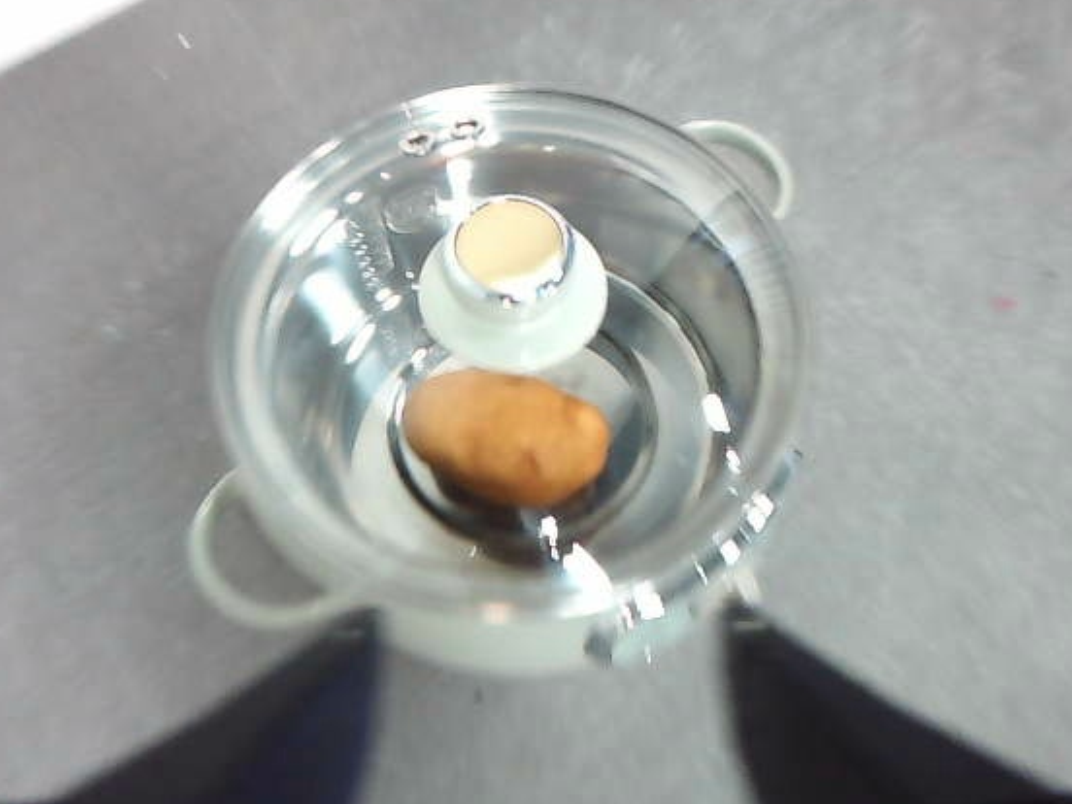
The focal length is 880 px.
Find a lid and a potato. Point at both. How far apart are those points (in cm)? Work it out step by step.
Lid: pixel (331, 327), depth ≈ 39.5 cm
Potato: pixel (517, 441), depth ≈ 40.0 cm
Difference in the image plane ≈ 9.8 cm
Depth difference = 40.0 − 39.5 = 0.5 cm
Total distance = √(difference in the image plane² + depth difference²) = √(9.8² + 0.5²) = 9.8 cm
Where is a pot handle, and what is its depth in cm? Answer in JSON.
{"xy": [737, 136], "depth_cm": 41.7}
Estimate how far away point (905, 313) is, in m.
0.524
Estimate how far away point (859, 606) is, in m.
0.461
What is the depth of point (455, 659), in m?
0.409
